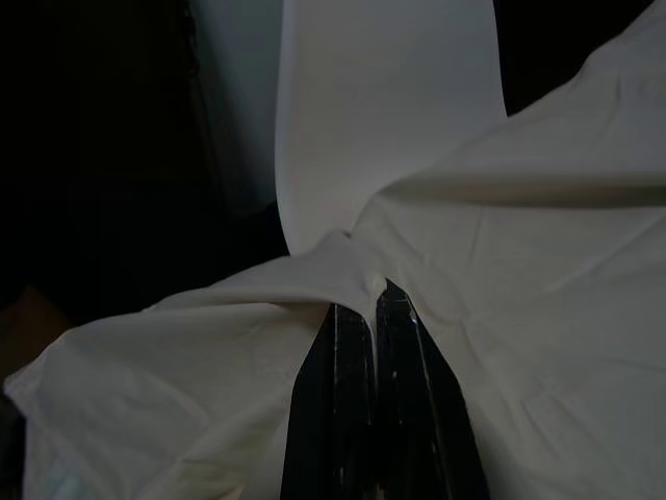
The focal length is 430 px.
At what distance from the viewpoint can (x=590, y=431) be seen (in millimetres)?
94

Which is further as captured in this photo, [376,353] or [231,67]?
[231,67]

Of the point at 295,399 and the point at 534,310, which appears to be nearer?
the point at 295,399

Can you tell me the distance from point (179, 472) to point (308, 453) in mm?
69

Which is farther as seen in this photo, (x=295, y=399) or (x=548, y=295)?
(x=548, y=295)

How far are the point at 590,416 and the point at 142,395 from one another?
12.2 centimetres

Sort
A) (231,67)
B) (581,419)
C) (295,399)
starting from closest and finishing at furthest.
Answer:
(295,399) < (581,419) < (231,67)

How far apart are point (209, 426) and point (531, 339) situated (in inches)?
3.60

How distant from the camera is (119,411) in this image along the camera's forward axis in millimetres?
129

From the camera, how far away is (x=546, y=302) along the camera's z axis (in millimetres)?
125

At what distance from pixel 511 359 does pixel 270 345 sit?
0.064m

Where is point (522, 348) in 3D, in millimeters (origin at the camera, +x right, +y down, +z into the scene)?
(50, 27, 114)

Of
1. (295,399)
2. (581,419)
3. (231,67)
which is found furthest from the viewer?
(231,67)

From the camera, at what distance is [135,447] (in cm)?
12.3

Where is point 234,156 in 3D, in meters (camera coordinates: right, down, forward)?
(-0.215, -0.195, 0.896)

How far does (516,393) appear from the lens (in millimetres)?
100

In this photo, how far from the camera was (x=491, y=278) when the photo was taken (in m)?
0.138

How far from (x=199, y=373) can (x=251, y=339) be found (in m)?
0.022

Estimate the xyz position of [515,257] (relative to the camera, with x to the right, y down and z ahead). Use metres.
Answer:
(0.059, 0.003, 0.140)

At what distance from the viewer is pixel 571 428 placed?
0.094m

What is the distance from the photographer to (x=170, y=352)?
0.421 feet

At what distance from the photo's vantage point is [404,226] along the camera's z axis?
154mm

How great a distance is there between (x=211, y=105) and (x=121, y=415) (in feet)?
2.706
